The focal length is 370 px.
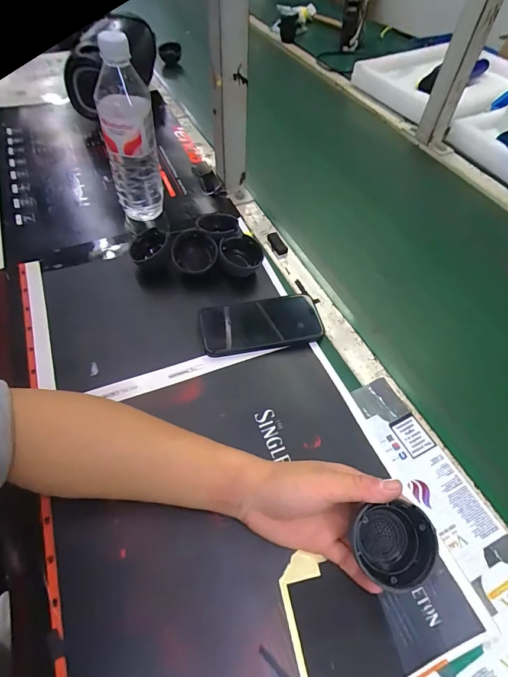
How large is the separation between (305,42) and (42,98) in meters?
0.863

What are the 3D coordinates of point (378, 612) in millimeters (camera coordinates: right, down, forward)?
(100, 219, 297)

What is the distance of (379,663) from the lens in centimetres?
27.9

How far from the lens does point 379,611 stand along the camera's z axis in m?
0.297

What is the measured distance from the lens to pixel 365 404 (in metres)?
0.409

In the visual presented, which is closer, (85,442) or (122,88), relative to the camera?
(85,442)

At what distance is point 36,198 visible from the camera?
1.947ft

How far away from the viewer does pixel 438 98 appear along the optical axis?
69.1 cm

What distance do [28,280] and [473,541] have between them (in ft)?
1.949

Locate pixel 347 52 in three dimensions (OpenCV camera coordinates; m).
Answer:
(0.262, -0.807, 1.047)

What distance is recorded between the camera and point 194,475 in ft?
1.026

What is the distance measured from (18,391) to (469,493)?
0.427 m

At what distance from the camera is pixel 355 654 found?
28.5cm

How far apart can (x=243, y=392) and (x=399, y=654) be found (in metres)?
0.256

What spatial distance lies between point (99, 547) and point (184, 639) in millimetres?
101

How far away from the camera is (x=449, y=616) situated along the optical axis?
302 millimetres

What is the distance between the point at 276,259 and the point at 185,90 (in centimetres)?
52.6

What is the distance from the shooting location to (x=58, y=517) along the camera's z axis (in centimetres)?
33.4

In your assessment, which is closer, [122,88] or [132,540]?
[132,540]

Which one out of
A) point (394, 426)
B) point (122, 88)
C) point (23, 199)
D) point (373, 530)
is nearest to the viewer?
point (373, 530)

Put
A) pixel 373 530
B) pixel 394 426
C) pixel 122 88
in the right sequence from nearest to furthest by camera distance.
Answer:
pixel 373 530 → pixel 394 426 → pixel 122 88

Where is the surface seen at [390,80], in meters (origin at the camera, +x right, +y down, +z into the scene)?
(0.363, -0.687, 0.989)
